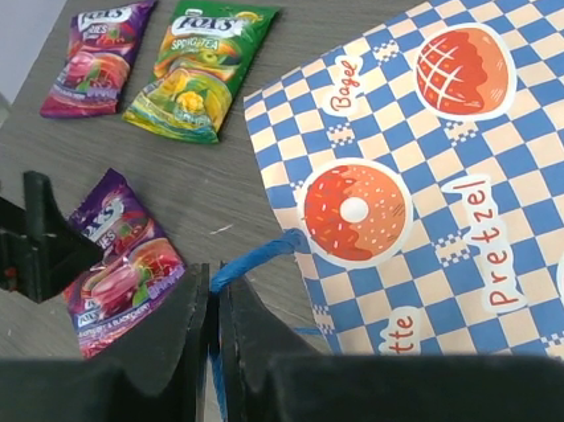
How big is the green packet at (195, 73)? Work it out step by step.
Real size ≈ 15.8 cm
Edges: (167, 135), (227, 4)
Size in the image = √((227 − 167)² + (135 − 4)²) = 144 px
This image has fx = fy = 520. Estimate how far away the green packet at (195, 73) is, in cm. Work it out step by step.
Depth = focal length × real size ÷ size in the image = 520 × 15.8 ÷ 144 = 57.1 cm
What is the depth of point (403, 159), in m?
0.221
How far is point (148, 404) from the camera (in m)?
0.049
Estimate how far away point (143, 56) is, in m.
0.623
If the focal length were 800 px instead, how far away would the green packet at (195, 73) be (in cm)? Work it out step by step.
Depth = focal length × real size ÷ size in the image = 800 × 15.8 ÷ 144 = 87.8 cm
